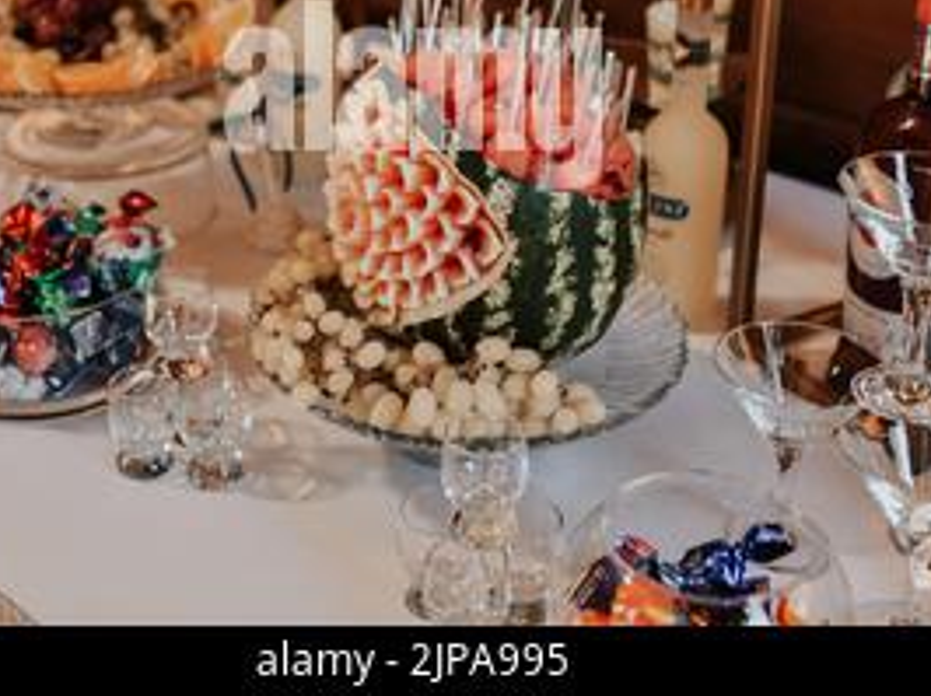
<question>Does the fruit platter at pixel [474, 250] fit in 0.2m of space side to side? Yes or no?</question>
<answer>no</answer>
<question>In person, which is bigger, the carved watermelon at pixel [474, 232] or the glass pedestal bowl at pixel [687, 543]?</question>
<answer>the carved watermelon</answer>
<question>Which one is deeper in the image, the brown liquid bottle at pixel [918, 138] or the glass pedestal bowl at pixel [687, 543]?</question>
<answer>the brown liquid bottle</answer>
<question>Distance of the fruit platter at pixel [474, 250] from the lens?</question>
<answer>1.75m</answer>
